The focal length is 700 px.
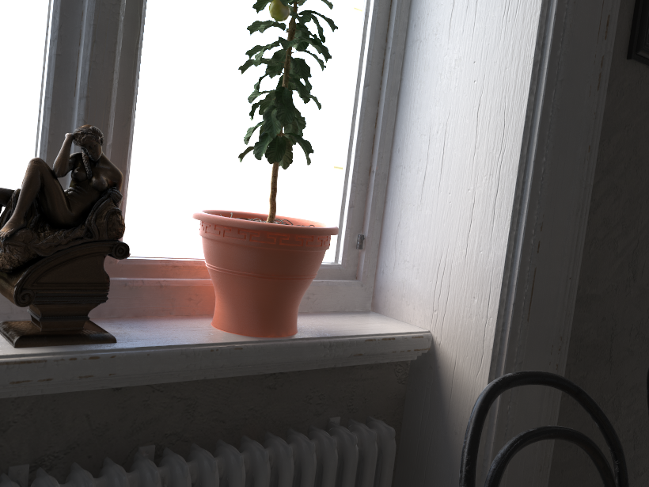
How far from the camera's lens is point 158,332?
1207 millimetres

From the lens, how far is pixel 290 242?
3.96 ft

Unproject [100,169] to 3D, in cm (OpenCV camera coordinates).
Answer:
(-35, -12, 111)

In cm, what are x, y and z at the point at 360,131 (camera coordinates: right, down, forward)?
(8, -25, 158)

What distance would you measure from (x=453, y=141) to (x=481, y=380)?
493 mm

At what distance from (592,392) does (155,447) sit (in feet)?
3.25

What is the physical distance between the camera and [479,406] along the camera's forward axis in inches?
42.8

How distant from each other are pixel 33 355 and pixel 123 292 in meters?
0.28

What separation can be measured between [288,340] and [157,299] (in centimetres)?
26

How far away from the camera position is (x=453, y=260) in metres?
1.44

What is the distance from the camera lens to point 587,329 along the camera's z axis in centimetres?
155

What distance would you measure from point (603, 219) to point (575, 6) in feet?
1.56

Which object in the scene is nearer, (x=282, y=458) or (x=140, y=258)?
(x=282, y=458)

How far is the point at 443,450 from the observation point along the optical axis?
1441mm

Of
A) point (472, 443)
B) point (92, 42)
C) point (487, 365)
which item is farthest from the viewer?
point (487, 365)

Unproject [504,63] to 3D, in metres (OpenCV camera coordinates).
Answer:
(0.35, -0.35, 1.35)

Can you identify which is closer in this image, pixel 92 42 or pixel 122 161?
pixel 92 42

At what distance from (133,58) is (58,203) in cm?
34

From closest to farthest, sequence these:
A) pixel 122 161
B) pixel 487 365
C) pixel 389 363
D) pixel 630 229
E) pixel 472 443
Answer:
pixel 472 443 < pixel 122 161 < pixel 487 365 < pixel 389 363 < pixel 630 229

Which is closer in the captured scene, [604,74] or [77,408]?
[77,408]

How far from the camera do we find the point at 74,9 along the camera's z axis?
1.19 m

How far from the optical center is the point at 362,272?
63.7 inches

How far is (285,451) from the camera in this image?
124cm
